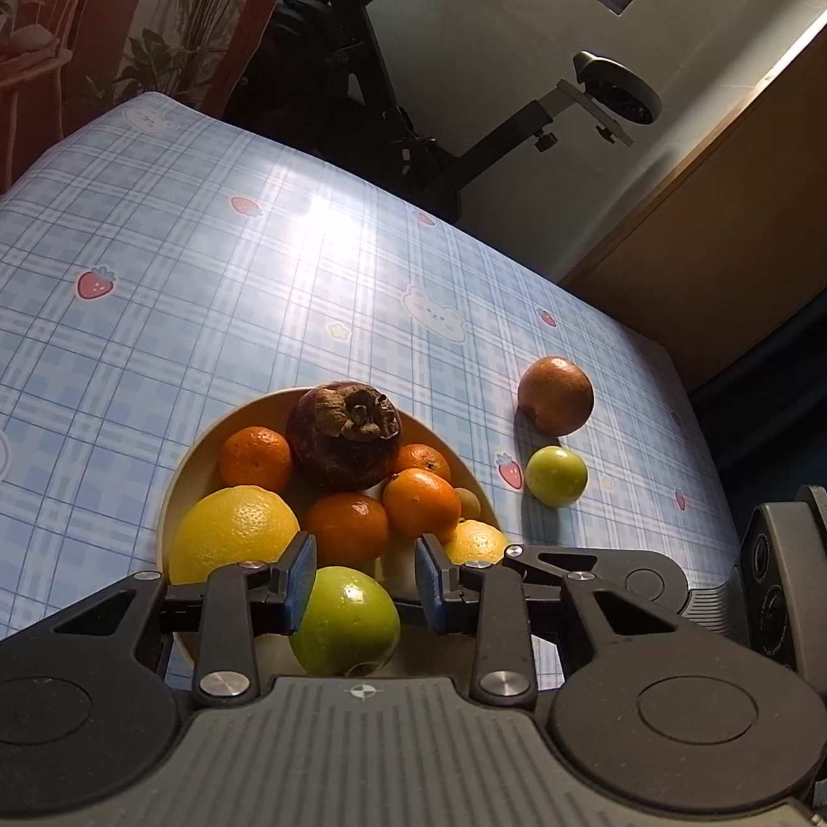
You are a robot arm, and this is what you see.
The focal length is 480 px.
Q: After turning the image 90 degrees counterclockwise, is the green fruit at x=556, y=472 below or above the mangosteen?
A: Above.
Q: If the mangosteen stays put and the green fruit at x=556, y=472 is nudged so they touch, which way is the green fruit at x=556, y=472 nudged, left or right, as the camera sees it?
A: Left.
